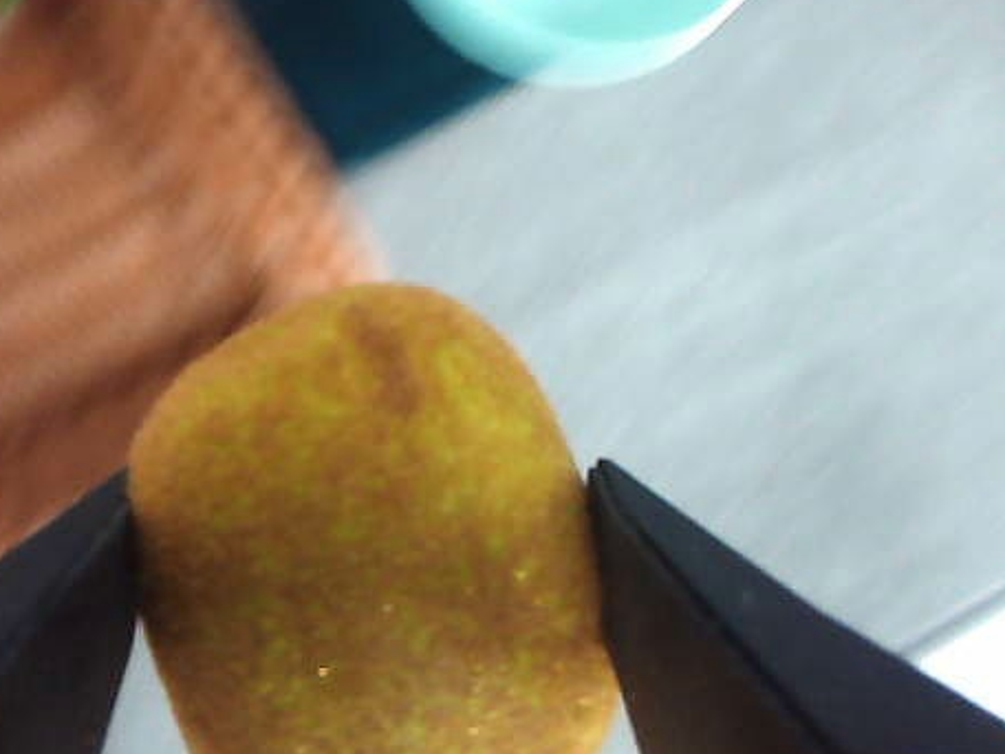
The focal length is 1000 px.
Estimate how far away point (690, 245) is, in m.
0.365
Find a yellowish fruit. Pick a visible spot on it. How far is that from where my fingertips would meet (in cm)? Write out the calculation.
Where the fingertips would meet: at (379, 492), depth ≈ 12.3 cm
Yellowish fruit: at (366, 550), depth ≈ 10.4 cm
Forward = object depth - fingertip depth = 10.4 - 12.3 = -1.9 cm
Right of the fingertips ≈ -0.1 cm
Down from the fingertips ≈ 0.1 cm
Distance = √(forward² + right² + down²) = √((-1.9)² + (-0.1)² + 0.1²) = 1.9 cm
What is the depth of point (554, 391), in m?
0.363
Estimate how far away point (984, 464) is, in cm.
37.1
